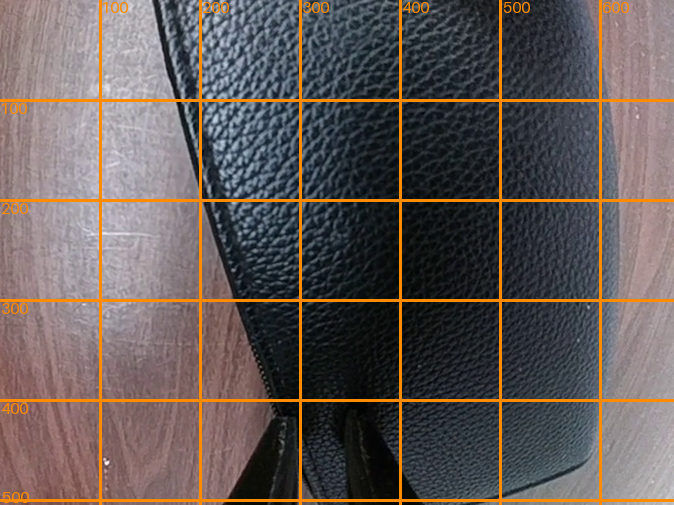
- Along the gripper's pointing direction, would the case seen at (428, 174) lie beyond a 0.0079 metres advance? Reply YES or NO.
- YES
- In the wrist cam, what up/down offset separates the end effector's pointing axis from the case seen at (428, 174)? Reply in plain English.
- You need 0.062 metres up.
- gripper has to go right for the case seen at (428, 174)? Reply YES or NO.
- YES
